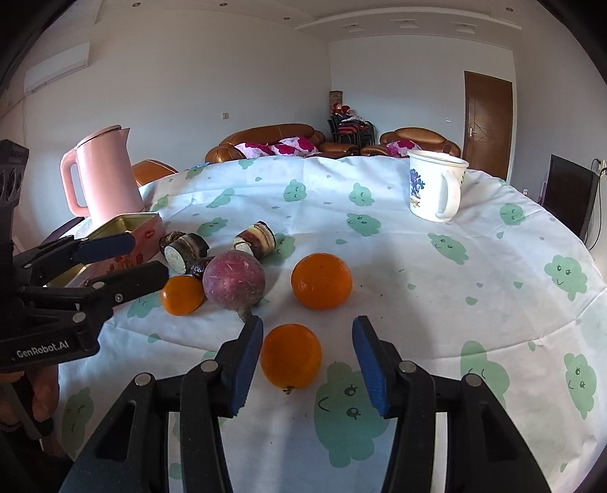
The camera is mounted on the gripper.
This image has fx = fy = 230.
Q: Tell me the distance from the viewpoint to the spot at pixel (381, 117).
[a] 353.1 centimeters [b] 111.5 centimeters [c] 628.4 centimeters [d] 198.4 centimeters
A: [a] 353.1 centimeters
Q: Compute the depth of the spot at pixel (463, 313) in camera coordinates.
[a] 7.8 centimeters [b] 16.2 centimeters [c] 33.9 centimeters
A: [b] 16.2 centimeters
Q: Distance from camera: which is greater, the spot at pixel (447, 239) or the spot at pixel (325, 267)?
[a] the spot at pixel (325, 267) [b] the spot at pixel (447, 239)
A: [b] the spot at pixel (447, 239)
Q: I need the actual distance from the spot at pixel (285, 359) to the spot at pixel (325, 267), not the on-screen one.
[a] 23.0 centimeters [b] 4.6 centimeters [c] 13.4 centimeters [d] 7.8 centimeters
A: [d] 7.8 centimeters
